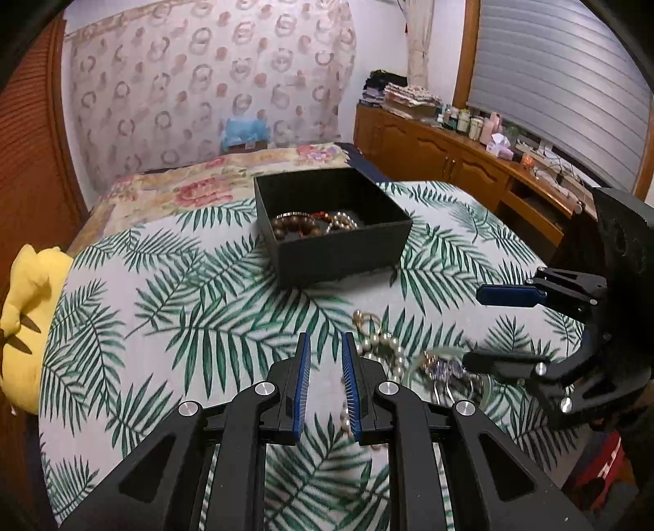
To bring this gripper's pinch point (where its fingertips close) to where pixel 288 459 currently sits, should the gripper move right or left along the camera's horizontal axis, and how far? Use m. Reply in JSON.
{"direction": "left", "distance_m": 0.024}

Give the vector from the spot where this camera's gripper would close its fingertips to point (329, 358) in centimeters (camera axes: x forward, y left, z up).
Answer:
(5.3, -0.2, -2.6)

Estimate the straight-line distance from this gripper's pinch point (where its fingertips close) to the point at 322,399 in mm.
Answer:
58

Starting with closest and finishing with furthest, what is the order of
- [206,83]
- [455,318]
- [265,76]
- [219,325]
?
1. [219,325]
2. [455,318]
3. [206,83]
4. [265,76]

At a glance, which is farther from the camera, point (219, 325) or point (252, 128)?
point (252, 128)

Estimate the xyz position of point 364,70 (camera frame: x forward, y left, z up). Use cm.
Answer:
(162.7, -33.3, 181.5)

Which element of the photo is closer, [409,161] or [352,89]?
[409,161]

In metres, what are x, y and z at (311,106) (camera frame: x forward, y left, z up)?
(1.727, 0.125, 1.420)

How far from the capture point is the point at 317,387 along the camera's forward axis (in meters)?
0.166

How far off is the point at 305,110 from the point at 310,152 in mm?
796

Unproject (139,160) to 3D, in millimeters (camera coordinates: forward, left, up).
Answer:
(1422, 1488, 934)

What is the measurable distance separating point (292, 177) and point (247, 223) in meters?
0.078

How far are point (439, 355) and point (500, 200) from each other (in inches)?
49.41

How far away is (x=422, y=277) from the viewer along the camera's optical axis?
251 millimetres

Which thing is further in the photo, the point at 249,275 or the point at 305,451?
the point at 249,275

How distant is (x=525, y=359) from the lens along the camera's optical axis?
10.3 centimetres

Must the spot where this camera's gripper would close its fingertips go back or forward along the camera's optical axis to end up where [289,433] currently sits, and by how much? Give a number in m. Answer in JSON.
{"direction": "back", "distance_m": 0.065}

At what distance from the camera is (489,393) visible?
142 millimetres

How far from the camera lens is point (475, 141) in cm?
123.6

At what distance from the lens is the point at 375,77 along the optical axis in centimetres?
159.7

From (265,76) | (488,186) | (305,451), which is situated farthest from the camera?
(265,76)

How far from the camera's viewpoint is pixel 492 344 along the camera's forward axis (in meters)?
0.197

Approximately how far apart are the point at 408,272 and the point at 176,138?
6.725 ft

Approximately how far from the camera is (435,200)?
380 millimetres

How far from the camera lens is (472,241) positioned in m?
0.309

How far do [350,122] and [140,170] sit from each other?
6.177 ft

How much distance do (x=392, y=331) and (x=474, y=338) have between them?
8.3 centimetres
